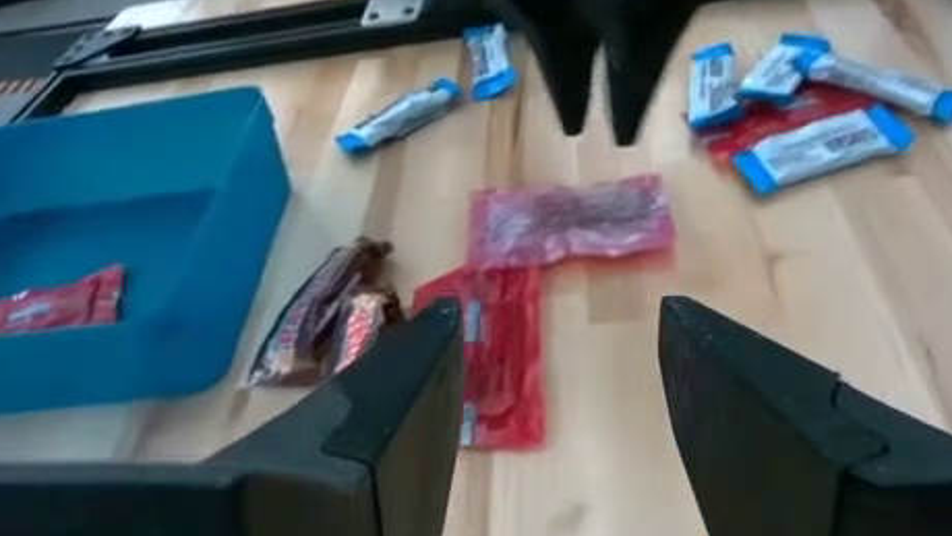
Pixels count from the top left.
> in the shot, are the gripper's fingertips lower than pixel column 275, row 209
yes
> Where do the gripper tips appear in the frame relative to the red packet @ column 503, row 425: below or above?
above
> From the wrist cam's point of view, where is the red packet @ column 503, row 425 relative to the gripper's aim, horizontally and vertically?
1.0 cm to the left, 12.9 cm down
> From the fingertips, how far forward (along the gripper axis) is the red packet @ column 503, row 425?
roughly 14.0 cm
